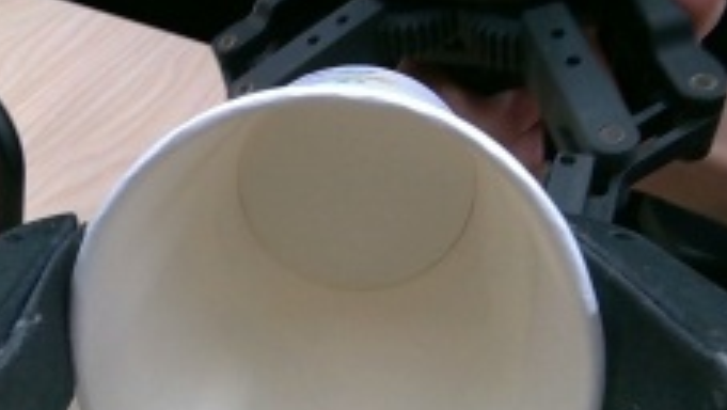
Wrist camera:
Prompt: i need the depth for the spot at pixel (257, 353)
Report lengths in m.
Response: 0.121m.

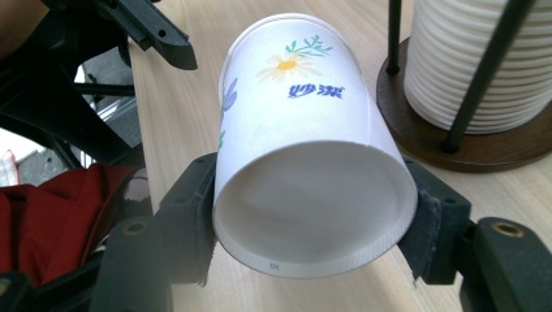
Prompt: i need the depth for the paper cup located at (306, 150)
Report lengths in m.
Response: 0.054m.

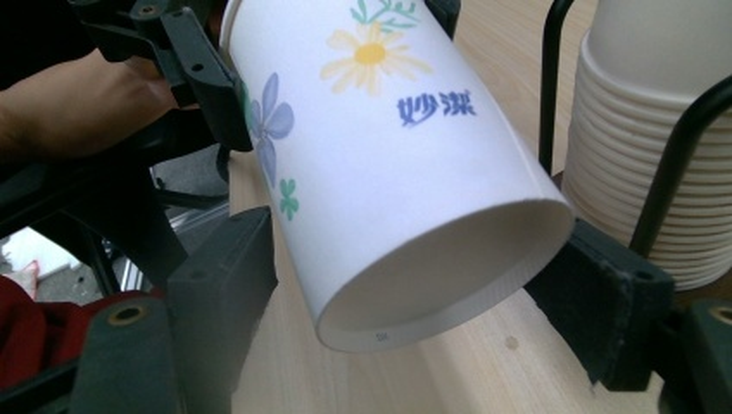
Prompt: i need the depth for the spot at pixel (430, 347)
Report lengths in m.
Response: 0.193m.

